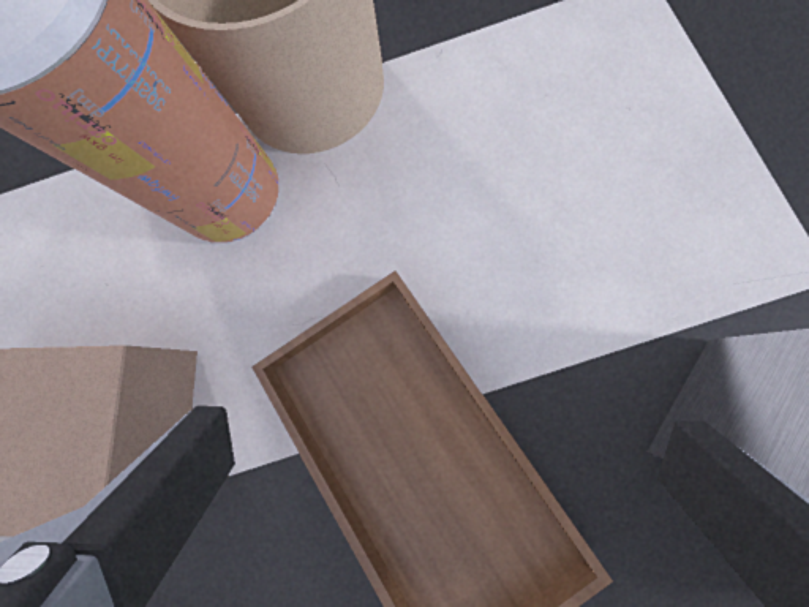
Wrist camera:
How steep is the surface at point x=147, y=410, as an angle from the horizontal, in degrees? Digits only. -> 90
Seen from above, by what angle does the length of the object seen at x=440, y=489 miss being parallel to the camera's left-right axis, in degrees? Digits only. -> 56
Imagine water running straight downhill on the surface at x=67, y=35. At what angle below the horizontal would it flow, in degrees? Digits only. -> 45
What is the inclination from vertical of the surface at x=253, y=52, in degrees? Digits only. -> 1
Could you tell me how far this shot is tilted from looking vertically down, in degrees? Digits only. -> 12
